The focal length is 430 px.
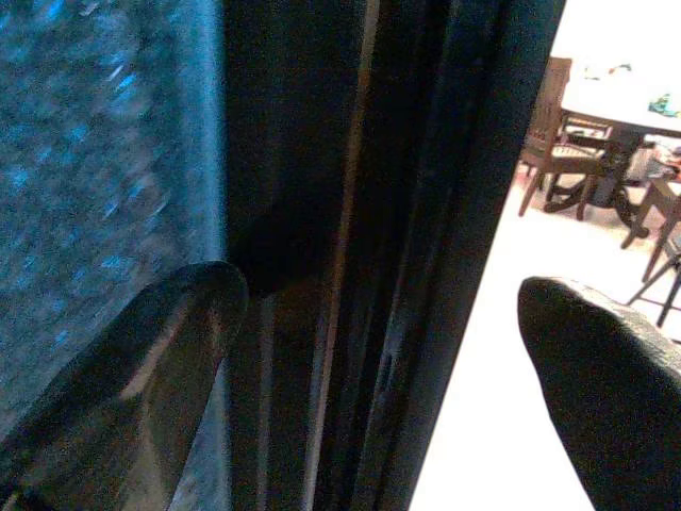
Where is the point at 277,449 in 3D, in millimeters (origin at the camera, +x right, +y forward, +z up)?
(-20, 137, -64)

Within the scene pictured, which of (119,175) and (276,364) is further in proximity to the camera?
(276,364)

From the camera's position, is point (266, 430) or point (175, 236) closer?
point (175, 236)

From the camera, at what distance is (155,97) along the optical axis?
79 mm

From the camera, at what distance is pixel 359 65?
8.0 cm

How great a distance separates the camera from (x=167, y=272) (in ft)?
0.319

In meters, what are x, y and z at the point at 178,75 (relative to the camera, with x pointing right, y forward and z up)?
(-0.029, 0.078, 0.032)

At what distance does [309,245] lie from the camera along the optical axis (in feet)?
0.333

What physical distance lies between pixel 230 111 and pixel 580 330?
79 mm

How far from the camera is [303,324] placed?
11.4 cm

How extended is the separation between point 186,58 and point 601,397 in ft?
0.308

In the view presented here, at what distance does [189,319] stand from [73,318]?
0.131ft

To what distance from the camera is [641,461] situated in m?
0.066

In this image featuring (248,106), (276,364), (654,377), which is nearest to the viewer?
(654,377)

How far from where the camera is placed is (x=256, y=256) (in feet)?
0.330

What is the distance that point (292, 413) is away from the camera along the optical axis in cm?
12.7

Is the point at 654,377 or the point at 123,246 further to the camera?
the point at 123,246

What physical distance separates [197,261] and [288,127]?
38 mm

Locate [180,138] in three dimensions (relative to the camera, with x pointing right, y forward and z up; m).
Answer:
(-0.031, 0.084, 0.022)

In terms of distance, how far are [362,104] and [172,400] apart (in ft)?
0.207

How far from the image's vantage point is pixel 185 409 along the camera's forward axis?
72mm

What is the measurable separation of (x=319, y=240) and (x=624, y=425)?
0.066 metres

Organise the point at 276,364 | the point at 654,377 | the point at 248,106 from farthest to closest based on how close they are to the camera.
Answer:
the point at 276,364, the point at 248,106, the point at 654,377
